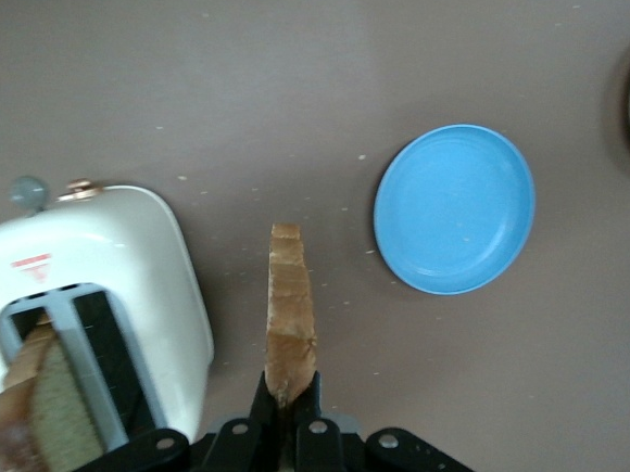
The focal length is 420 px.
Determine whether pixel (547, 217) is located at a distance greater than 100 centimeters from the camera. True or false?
false

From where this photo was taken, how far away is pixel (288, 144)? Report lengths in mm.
about 456 millimeters

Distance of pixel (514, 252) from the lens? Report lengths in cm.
about 51.2 centimeters

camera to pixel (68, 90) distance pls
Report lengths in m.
about 0.406 meters

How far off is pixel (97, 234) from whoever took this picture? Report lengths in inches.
about 11.4 inches

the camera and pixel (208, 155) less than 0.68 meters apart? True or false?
true

